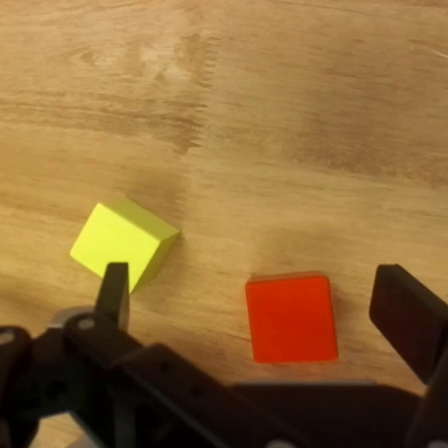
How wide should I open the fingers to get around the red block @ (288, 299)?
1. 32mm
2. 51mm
1

